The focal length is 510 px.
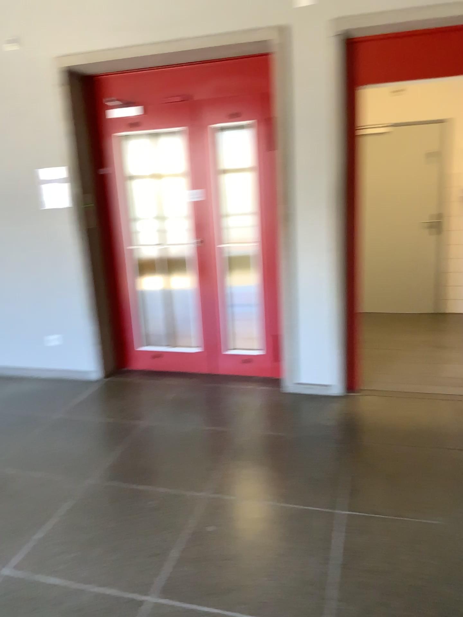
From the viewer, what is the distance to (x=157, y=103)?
12.7ft

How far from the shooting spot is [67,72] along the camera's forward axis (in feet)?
12.2

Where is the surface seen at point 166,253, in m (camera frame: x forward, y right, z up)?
(4.13, -0.51, 0.39)

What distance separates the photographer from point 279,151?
11.6 feet

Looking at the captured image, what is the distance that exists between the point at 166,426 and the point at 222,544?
122 centimetres

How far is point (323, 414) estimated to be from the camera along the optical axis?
3.40 metres

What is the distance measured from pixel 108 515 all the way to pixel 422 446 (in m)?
1.76

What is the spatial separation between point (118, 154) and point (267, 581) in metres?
3.20

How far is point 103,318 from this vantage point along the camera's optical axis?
4.30m

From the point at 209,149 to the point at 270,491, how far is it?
245 cm

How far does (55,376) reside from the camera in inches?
174

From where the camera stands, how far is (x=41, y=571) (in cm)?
214

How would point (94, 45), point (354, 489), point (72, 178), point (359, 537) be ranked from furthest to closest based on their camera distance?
point (72, 178), point (94, 45), point (354, 489), point (359, 537)

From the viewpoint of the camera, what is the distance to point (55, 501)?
8.54 ft

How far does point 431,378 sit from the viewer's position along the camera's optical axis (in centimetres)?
390

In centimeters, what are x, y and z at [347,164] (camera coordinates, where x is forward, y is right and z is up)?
(332, 76, 89)

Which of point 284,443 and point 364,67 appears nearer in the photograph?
point 284,443

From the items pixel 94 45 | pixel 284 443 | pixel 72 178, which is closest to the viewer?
pixel 284 443

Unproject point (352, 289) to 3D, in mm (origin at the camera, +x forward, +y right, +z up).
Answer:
(3535, 837, 86)

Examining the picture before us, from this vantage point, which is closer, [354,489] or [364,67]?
[354,489]

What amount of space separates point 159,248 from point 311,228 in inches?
50.8

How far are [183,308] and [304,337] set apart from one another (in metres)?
1.06

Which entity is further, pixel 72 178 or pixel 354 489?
pixel 72 178
